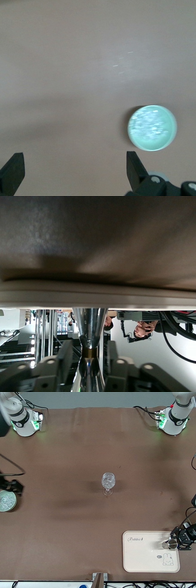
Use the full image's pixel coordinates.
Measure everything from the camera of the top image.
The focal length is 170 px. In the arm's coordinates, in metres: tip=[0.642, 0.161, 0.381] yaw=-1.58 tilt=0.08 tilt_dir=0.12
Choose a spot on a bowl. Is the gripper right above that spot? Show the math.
Bowl: pixel (153, 127)
Going straight down, the gripper lands at: (84, 106)
Error right in the picture ≈ 0.212 m
Error up in the picture ≈ -0.067 m
Picture right, in the arm's axes = (cos(yaw), sin(yaw)) = (cos(-1.58), sin(-1.58)) = (-0.009, -1.000)
Picture up, in the arm's axes = (-sin(yaw), cos(yaw)) = (1.000, -0.009)
Move = error right * picture right + error up * picture up = 0.212 * (-0.009, -1.000) + (-0.067) * (1.000, -0.009) = (-0.069, -0.211) m
Target = tip + move = (0.642, 0.161) + (-0.069, -0.211) = (0.573, -0.050) m
Length of the move = sqrt((-0.069)^2 + (-0.211)^2) = 0.222 m
Lined up (within 0.02 m)? 0.222 >= 0.02, so no
